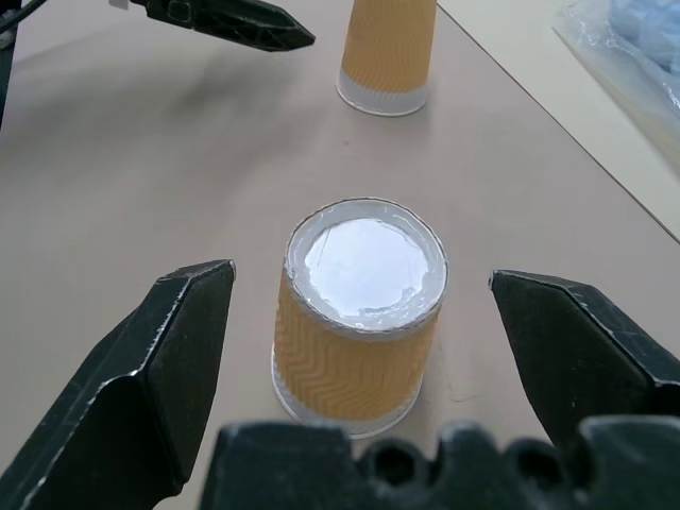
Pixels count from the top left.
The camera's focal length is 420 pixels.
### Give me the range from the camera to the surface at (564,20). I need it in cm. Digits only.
47.5

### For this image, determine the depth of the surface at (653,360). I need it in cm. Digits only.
6.1

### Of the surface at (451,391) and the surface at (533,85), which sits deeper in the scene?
surface at (533,85)

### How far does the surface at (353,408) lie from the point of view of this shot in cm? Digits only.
15.8

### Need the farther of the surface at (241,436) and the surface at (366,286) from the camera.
surface at (366,286)

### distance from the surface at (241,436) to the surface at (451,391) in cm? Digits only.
16.6

